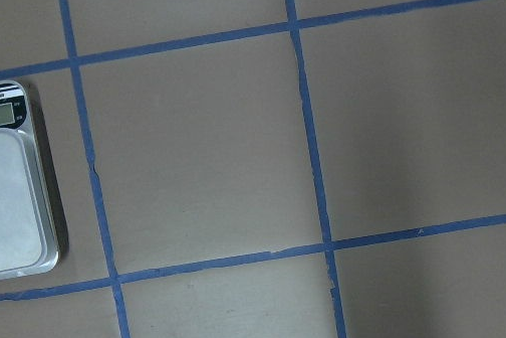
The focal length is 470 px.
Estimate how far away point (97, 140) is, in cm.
51.1
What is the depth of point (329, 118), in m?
0.505
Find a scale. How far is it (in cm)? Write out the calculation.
Pixel: (15, 233)
Edges: (16, 82), (16, 276)
Size in the image = 276 - 82 = 194 px
True size ≈ 20.2 cm
Distance from the camera = focal length · true size / size in the image = 470 · 20.2 / 194 = 48.9 cm
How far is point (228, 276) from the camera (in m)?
0.520
